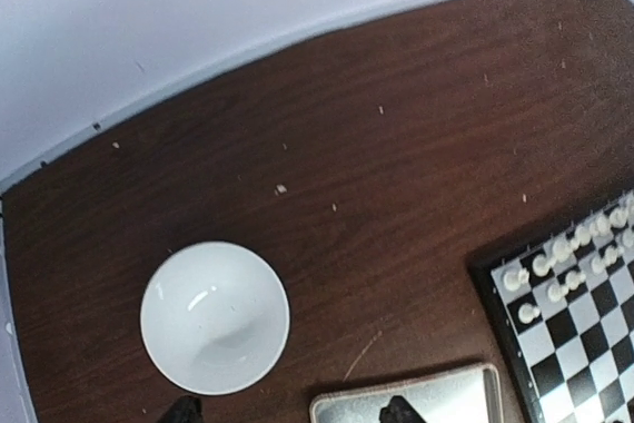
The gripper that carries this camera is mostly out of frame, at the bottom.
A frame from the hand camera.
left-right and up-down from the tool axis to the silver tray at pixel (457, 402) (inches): right: 5.8 and down: 7.0
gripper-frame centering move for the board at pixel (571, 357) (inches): right: 10.2 and down: 5.4
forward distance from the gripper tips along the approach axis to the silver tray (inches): 5.2
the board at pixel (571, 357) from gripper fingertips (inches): 12.6
